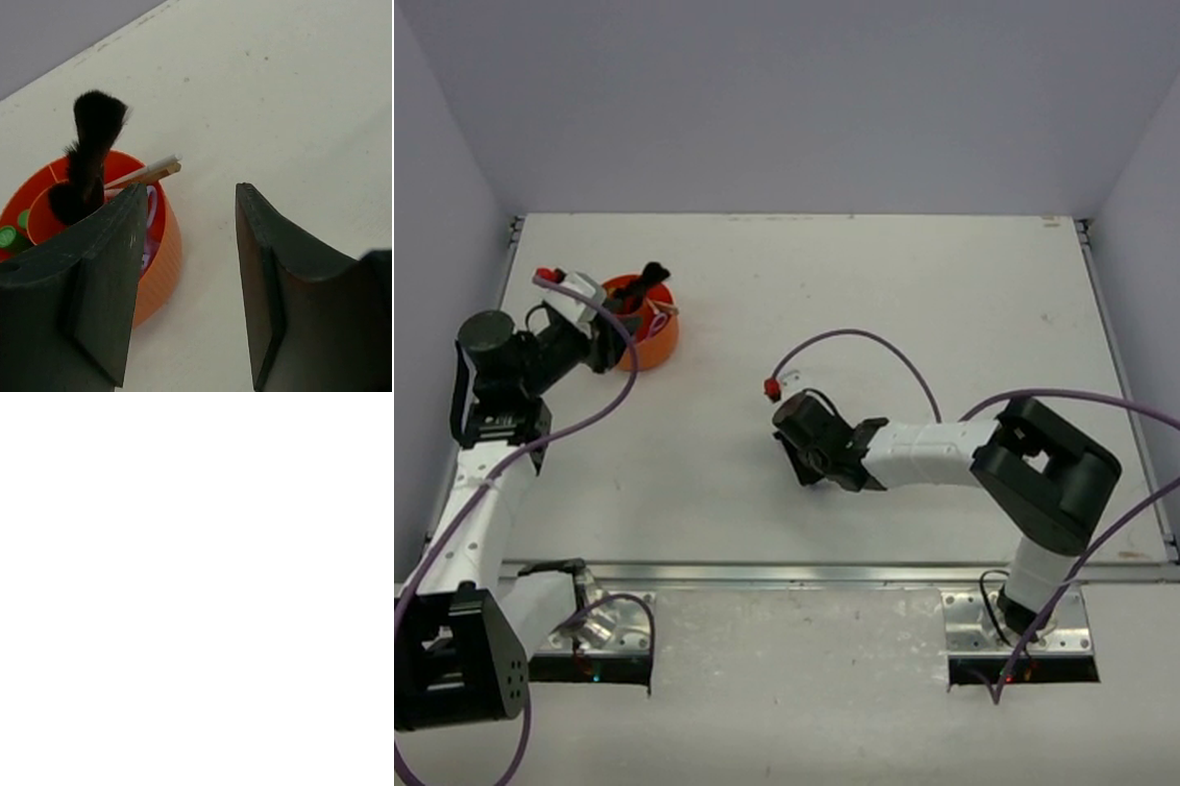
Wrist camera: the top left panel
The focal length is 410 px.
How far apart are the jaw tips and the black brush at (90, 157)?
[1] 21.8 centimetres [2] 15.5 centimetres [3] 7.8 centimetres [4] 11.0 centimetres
[4] 11.0 centimetres
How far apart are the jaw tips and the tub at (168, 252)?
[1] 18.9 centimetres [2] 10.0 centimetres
[1] 18.9 centimetres
